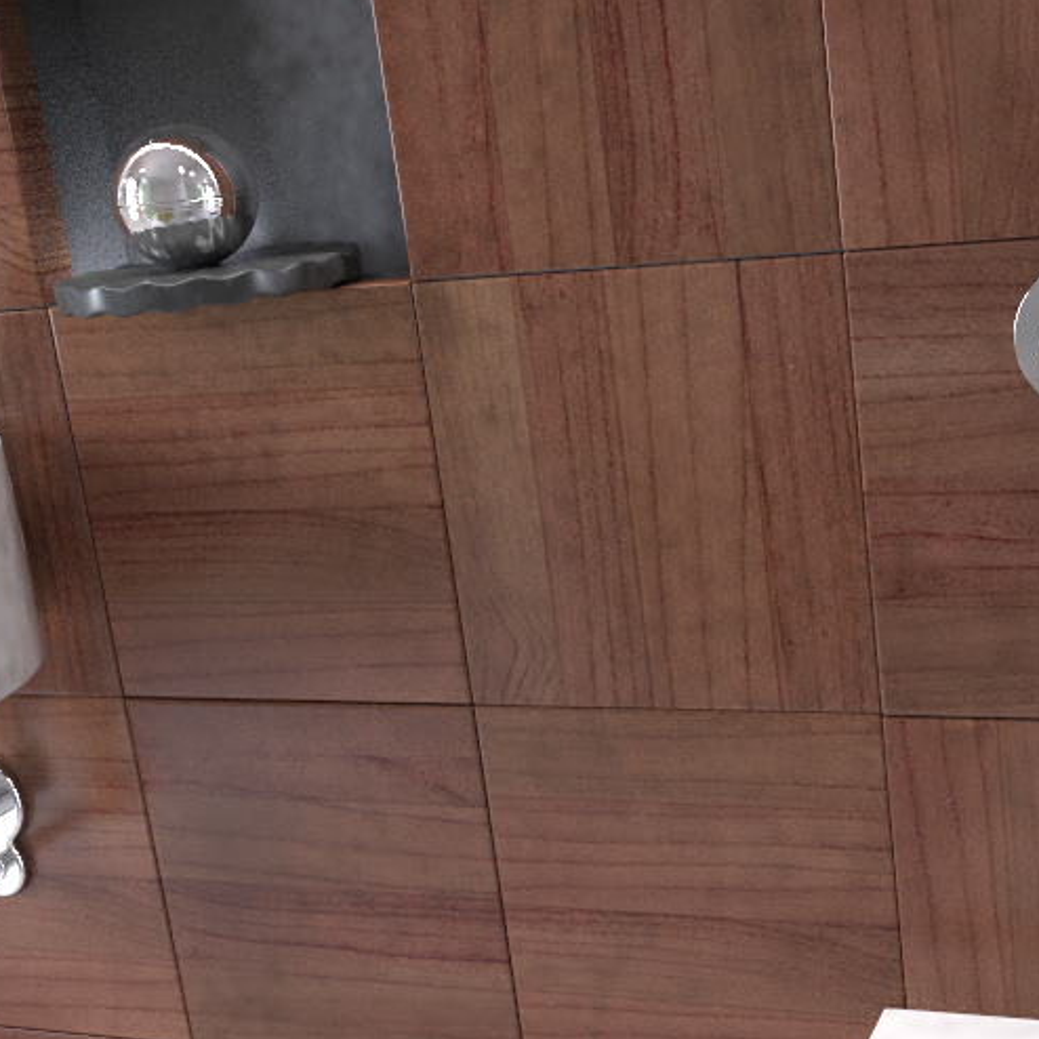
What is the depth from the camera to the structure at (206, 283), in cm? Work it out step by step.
Edges: (54, 298), (361, 265)
Real span parallel to the image plane ≈ 22.8 cm
Span in the image = √((361 - 54)² + (298 - 265)²) = 309 px
Focal length ≈ 1870 px
Distance = focal length · real span / span in the image = 1870 · 22.8 / 309 = 138.0 cm
